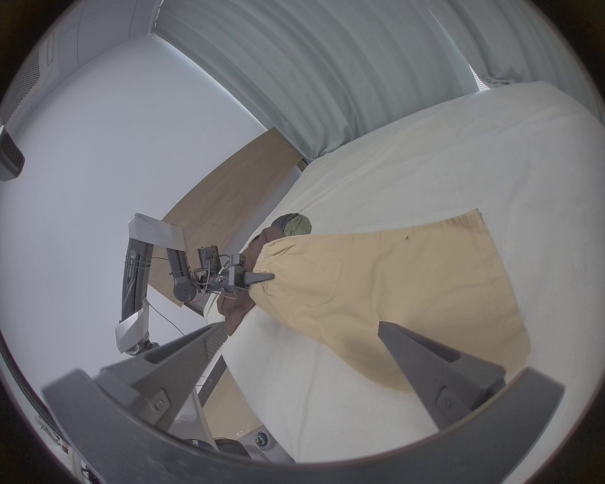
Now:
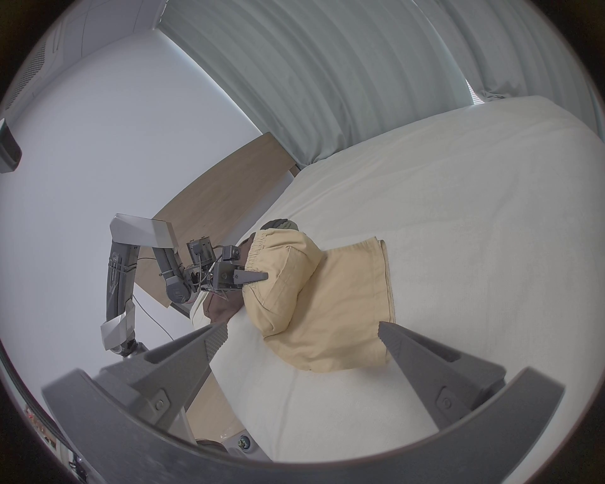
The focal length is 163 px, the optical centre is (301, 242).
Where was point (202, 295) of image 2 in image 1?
[213, 295]
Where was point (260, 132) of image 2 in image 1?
[265, 128]
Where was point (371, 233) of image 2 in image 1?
[386, 222]
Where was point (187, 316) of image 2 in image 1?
[201, 314]
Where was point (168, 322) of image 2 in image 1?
[181, 320]
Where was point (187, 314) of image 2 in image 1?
[200, 312]
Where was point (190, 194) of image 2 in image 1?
[199, 194]
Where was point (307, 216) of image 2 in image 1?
[319, 209]
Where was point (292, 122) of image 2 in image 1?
[296, 116]
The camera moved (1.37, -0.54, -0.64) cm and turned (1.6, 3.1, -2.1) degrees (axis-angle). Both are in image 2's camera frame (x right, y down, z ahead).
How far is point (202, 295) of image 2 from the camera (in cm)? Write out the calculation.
Same point in image 1: (213, 295)
Lens distortion: too large to triangulate
Depth by eye ≈ 76.4 cm
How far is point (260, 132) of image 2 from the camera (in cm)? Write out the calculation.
Same point in image 1: (265, 128)
Lens distortion: too large to triangulate
Depth by eye ≈ 130.0 cm
